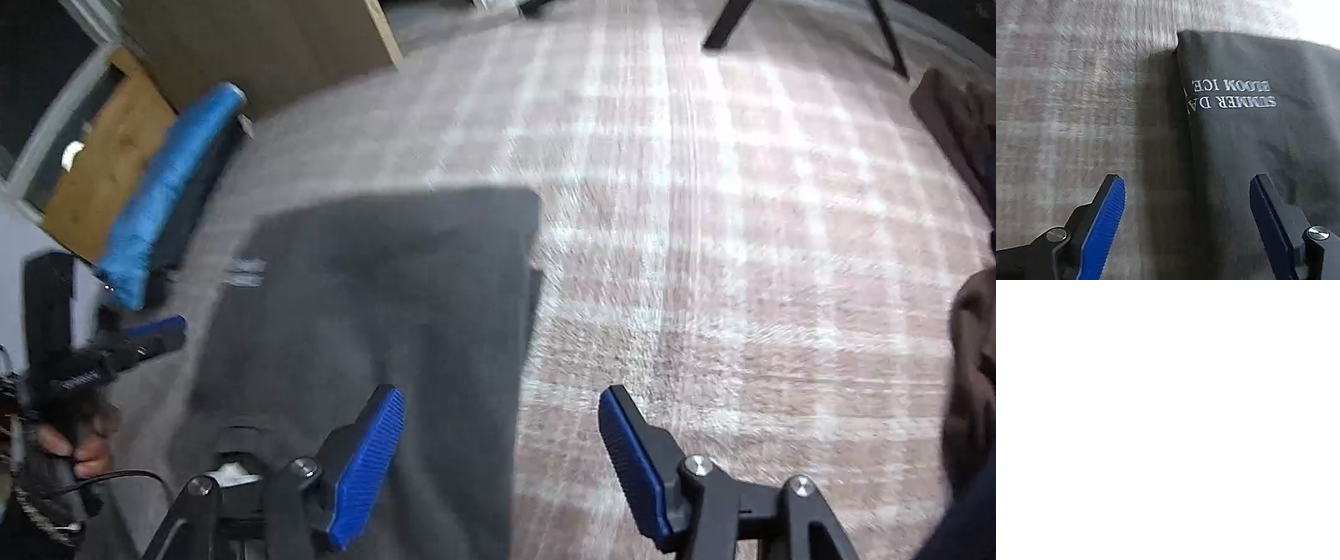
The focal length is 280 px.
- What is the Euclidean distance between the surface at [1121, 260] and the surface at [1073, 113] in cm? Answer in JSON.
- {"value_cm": 8.9}
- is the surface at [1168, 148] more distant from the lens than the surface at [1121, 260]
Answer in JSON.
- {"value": true}
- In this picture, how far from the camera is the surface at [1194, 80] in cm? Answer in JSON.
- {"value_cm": 16.6}
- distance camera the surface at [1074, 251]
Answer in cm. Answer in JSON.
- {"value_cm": 7.3}
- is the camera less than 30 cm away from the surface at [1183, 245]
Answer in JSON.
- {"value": true}
